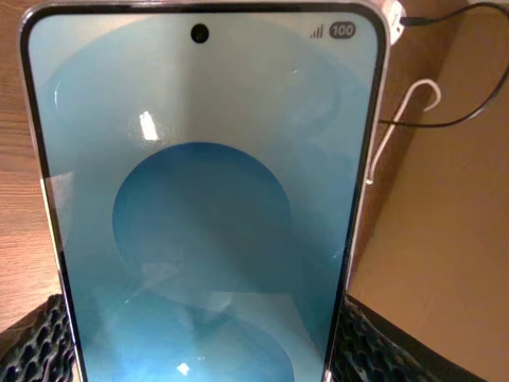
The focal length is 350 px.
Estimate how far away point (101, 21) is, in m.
0.07
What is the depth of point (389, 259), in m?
0.85
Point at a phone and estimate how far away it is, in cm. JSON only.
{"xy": [203, 101], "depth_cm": 7.0}
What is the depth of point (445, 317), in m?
0.76
